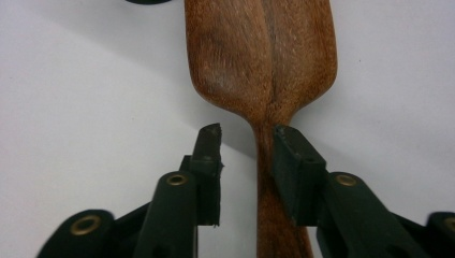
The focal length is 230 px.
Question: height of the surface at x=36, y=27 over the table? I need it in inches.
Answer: The surface at x=36, y=27 is 0.0 inches above the table.

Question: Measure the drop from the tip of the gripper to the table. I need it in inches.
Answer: The tool tip's height over the table is 1.3 inches.

